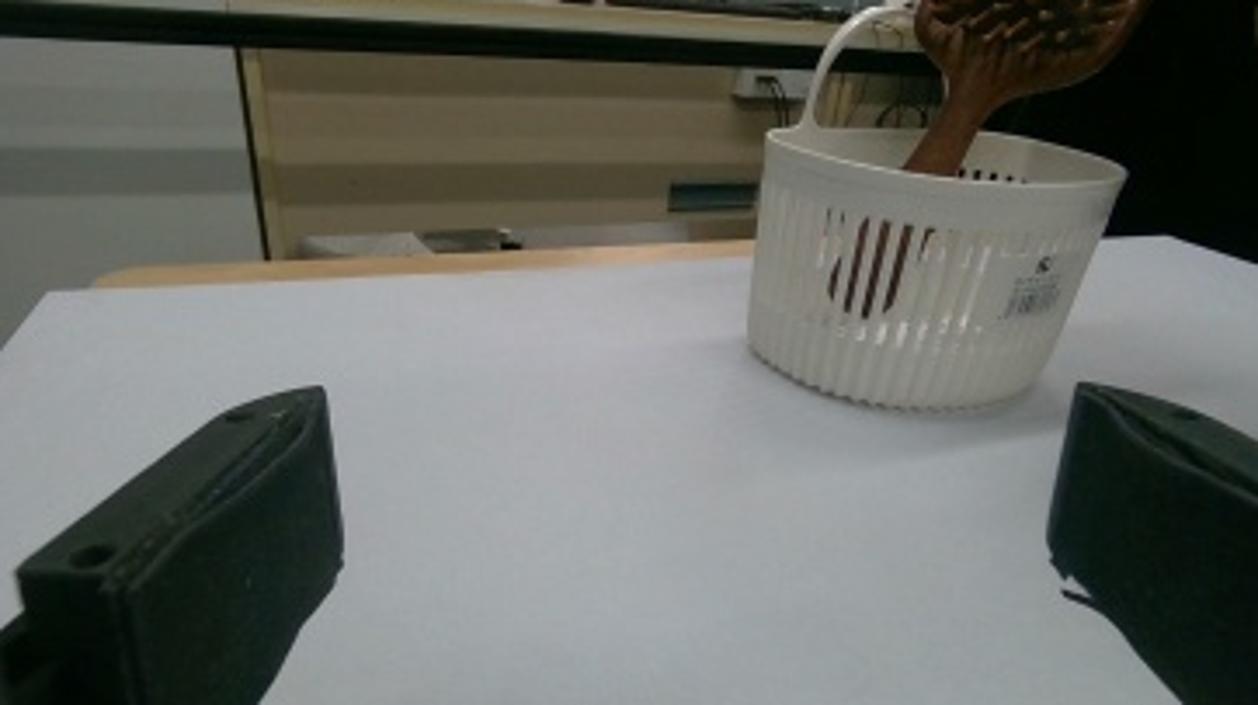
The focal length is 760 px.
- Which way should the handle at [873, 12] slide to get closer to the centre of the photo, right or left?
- left
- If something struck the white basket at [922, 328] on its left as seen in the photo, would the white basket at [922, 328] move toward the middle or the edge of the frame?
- the edge
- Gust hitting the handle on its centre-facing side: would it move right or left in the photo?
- right
